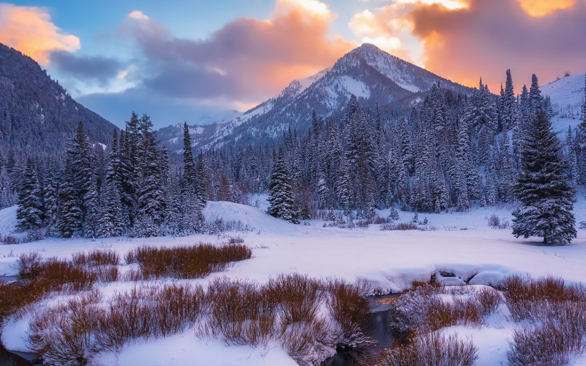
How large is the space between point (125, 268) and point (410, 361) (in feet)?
50.1

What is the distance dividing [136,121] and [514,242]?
129 ft

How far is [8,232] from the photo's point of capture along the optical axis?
43034 millimetres

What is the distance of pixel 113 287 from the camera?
50.6 feet

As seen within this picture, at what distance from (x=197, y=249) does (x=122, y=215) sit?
19.6 metres

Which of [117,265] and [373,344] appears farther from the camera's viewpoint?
[117,265]

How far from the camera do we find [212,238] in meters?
34.2

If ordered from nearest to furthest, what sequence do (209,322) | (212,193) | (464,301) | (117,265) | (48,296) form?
(209,322), (464,301), (48,296), (117,265), (212,193)

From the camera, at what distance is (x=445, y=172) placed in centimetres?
6995

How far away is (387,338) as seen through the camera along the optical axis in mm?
11294

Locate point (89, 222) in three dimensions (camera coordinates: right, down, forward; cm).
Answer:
(-1809, 362, 3880)

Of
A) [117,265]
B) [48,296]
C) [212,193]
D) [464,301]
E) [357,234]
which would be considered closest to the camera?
[464,301]

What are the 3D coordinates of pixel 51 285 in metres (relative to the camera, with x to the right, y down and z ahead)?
(-8.43, 3.65, 15.23)

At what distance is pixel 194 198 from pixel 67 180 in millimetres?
12094

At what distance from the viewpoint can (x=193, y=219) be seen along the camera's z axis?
133 feet

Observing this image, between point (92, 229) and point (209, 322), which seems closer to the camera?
point (209, 322)

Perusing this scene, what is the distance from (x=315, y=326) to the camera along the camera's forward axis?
10334 mm

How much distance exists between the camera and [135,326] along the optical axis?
401 inches

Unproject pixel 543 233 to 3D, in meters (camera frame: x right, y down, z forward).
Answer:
(16.92, 3.43, 26.58)

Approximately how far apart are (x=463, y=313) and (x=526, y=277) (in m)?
5.63

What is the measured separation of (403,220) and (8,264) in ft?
153

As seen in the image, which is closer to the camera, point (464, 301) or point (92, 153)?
point (464, 301)

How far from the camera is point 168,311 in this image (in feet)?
35.6
